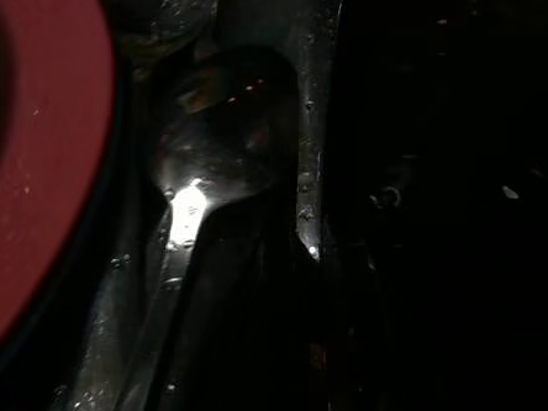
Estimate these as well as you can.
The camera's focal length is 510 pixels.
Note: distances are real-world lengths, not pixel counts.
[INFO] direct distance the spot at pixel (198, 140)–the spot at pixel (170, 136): 0.6 cm.
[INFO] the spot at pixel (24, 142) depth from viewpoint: 11.1 cm.
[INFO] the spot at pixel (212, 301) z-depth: 8.2 cm.
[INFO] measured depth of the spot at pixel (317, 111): 11.1 cm.
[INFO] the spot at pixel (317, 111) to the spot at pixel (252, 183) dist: 2.4 cm.
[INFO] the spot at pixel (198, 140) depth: 10.5 cm.
